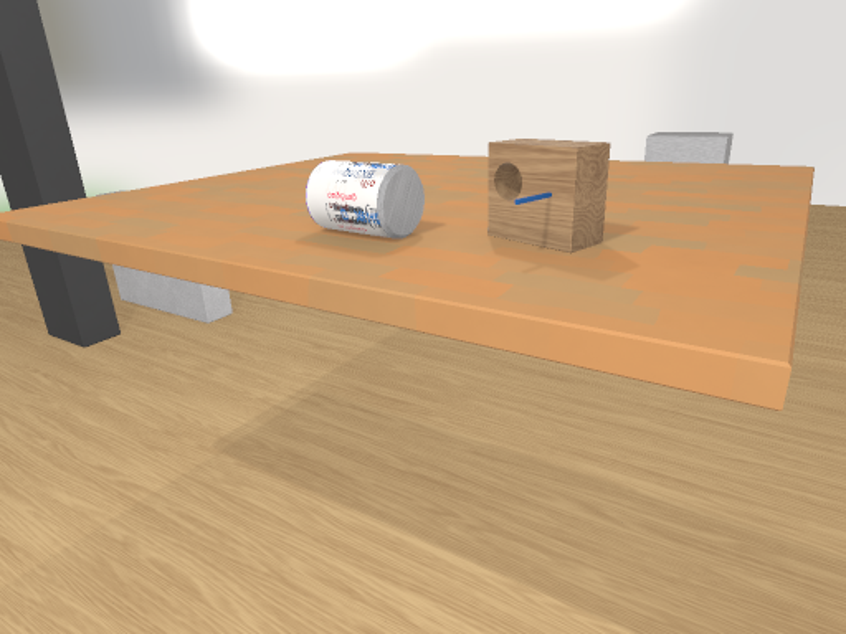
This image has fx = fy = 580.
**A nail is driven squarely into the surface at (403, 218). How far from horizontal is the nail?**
approximately 0 degrees

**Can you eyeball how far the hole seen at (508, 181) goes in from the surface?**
approximately 1.4 inches

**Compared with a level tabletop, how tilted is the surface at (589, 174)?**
approximately 90 degrees

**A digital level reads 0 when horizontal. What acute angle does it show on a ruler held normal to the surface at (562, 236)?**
approximately 0 degrees

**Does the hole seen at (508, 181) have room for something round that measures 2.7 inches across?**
nope

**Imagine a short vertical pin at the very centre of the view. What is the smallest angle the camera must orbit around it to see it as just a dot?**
approximately 68 degrees

